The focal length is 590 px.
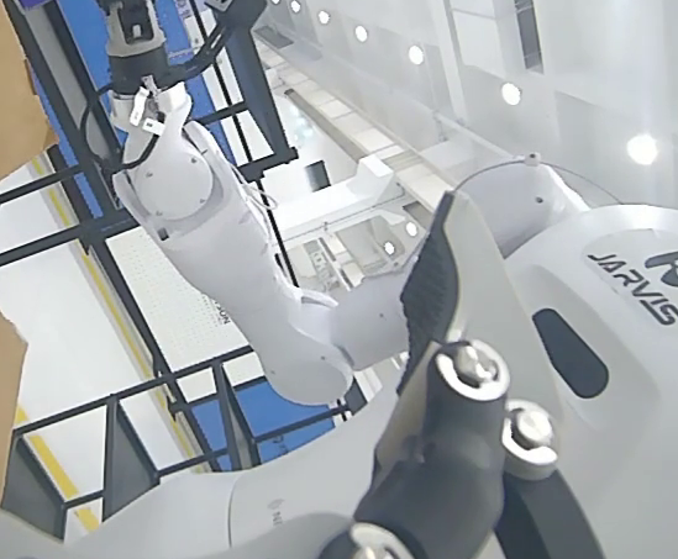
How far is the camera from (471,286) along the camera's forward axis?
0.12 m

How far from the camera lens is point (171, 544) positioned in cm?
46.1

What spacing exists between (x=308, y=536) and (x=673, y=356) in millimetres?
343

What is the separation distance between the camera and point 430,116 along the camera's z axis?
635.0 cm

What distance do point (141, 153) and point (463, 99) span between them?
595.1 centimetres

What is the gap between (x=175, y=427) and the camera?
3.67 metres

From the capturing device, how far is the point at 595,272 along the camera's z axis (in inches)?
16.59

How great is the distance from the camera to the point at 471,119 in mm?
6146

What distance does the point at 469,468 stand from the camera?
8.4 centimetres

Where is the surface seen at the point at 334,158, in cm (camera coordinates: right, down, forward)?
(-2.7, -129.5, 657.7)

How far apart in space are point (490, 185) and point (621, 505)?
12.83 inches

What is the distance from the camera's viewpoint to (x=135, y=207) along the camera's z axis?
55.2cm

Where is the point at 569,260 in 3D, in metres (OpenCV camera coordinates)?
(0.144, -0.014, 0.438)

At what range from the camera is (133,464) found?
175.1 centimetres

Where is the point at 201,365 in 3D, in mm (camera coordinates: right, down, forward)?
(-400, 264, 1800)
